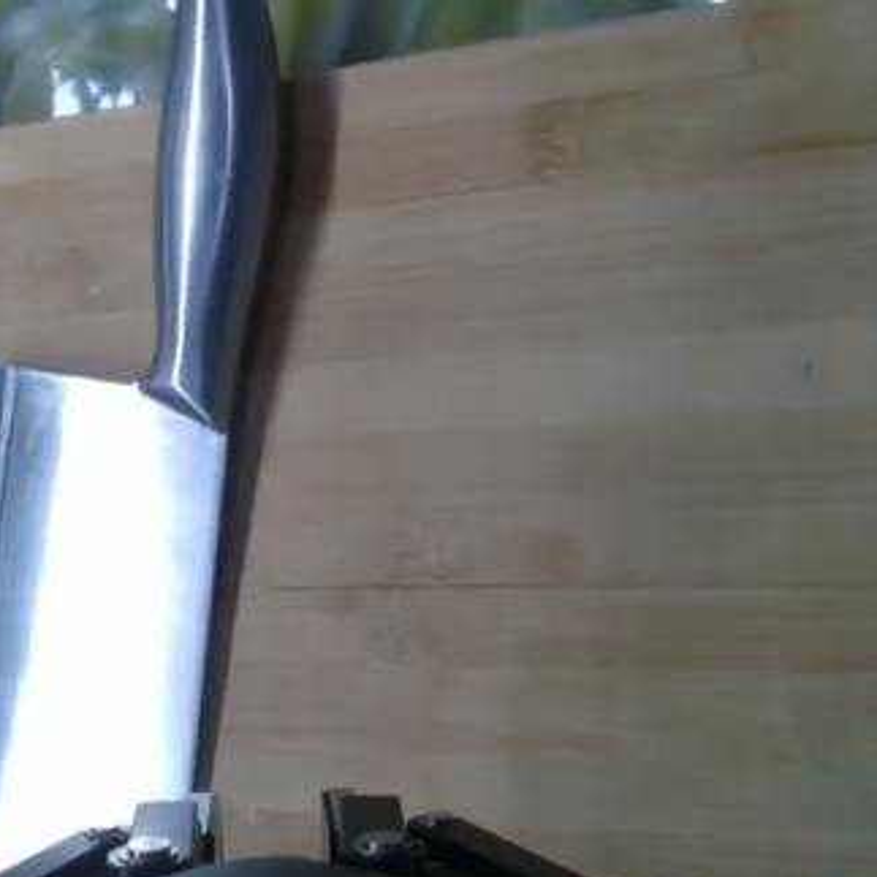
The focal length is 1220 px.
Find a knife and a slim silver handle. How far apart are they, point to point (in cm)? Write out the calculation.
Knife: at (96, 498), depth ~ 34.9 cm
Slim silver handle: at (221, 82), depth ~ 31.7 cm
Difference in the image plane ~ 11.4 cm
Depth difference = 34.9 - 31.7 = 3.2 cm
Total distance = sqrt(difference in the image plane**2 + depth difference**2) = sqrt(11.4**2 + 3.2**2) = 11.8 cm
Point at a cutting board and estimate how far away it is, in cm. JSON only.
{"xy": [614, 628], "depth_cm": 30.2}
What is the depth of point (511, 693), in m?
0.312
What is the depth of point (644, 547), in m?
0.300
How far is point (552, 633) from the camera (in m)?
0.308
